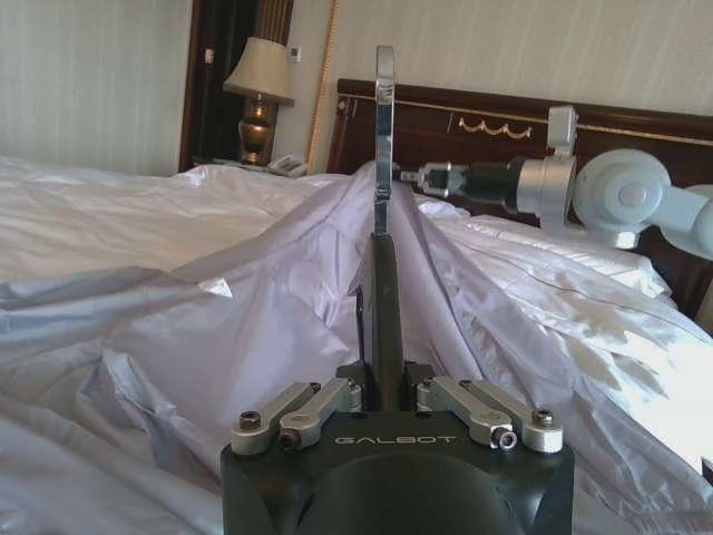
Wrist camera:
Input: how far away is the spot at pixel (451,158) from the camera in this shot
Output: I'd estimate 215 centimeters.
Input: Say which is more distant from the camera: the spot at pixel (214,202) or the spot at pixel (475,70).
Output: Looks like the spot at pixel (475,70).
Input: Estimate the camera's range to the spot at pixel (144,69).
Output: Close to 336 centimeters.
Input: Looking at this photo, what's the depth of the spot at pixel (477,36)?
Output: 205 centimeters.
